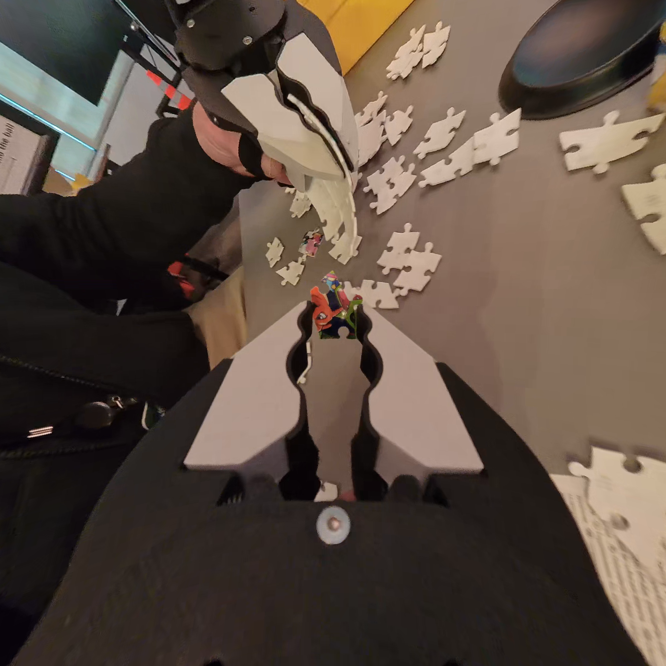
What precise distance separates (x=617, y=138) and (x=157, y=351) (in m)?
0.410

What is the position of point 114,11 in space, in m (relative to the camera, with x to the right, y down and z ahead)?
(-1.792, -2.645, 2.297)

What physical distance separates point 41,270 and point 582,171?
506 mm

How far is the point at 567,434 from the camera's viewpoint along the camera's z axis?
13.0 cm

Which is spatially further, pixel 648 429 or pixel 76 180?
pixel 76 180

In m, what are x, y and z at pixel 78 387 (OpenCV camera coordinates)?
(-0.226, 0.048, 0.248)

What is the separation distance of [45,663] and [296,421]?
0.167 ft

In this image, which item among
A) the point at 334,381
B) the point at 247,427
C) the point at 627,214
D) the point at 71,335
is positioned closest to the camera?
the point at 247,427

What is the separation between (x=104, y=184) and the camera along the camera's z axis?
0.315 metres

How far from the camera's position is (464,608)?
4.1 centimetres

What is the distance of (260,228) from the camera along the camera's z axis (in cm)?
38.2

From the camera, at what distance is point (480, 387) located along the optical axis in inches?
6.25

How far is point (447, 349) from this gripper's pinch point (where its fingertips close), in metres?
0.080

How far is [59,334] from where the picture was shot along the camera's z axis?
0.260 meters

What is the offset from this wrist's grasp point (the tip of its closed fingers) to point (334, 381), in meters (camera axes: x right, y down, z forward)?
(0.000, 0.054, 0.076)

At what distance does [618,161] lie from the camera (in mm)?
145

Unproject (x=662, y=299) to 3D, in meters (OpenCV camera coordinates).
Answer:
(0.144, -0.014, 0.122)

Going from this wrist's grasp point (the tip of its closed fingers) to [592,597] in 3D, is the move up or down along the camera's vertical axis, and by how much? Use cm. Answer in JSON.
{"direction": "down", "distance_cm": 5.7}

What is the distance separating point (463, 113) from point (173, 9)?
20.8cm

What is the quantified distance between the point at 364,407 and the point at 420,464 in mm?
20

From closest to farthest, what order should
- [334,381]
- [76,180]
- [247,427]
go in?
[247,427]
[334,381]
[76,180]

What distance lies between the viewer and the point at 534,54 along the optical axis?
0.178 meters

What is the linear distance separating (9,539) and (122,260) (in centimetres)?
28.5

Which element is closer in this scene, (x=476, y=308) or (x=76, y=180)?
(x=476, y=308)

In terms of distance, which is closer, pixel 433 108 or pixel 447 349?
pixel 447 349

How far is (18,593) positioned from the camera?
19.6 cm

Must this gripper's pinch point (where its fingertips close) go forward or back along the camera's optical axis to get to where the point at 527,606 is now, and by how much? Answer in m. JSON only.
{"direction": "back", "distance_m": 0.111}
